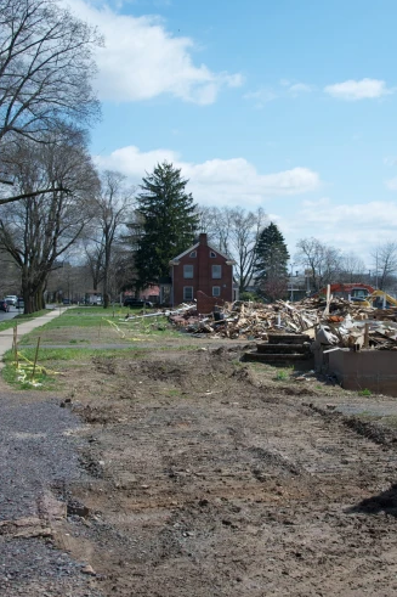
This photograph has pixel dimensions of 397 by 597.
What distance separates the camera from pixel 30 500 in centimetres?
767

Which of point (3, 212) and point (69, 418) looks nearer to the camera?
point (69, 418)

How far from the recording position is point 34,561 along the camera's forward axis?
5.96 meters

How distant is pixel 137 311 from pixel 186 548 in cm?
5920

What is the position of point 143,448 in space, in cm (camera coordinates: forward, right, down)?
(1071, -74, 205)

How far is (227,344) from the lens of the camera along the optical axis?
32170 millimetres

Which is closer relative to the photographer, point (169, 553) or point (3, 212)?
point (169, 553)

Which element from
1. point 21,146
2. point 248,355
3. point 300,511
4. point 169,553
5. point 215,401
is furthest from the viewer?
point 21,146

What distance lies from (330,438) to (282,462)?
2197 mm

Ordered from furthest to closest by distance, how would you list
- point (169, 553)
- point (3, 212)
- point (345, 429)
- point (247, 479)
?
1. point (3, 212)
2. point (345, 429)
3. point (247, 479)
4. point (169, 553)

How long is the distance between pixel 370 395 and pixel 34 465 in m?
9.80

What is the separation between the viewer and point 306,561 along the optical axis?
5.96m

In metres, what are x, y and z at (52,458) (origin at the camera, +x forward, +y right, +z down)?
(9.63, -1.78, 1.96)

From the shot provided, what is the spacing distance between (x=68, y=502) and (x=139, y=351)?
66.2 feet

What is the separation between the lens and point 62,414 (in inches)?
528

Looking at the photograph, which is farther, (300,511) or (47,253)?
(47,253)

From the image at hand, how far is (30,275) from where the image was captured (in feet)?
202

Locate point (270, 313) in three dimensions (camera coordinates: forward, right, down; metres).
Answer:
(40.37, 3.78, 0.77)

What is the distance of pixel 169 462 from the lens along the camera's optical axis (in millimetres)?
9705

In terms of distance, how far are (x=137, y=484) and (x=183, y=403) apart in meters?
6.85

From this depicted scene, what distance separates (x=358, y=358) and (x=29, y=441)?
9.99 m

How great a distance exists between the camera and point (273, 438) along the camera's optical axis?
1163 cm

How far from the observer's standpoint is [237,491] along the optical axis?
27.1ft
